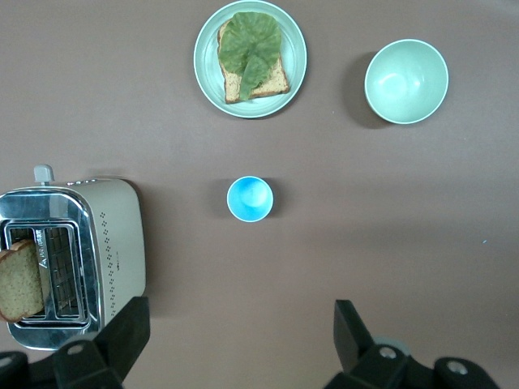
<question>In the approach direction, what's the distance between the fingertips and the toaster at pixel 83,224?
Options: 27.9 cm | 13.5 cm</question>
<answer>27.9 cm</answer>
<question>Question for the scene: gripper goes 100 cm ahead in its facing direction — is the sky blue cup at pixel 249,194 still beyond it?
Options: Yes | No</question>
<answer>No</answer>
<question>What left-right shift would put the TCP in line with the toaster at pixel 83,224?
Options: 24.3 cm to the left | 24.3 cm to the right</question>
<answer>24.3 cm to the left</answer>
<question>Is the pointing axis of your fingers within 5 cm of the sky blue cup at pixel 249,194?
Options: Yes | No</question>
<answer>Yes</answer>
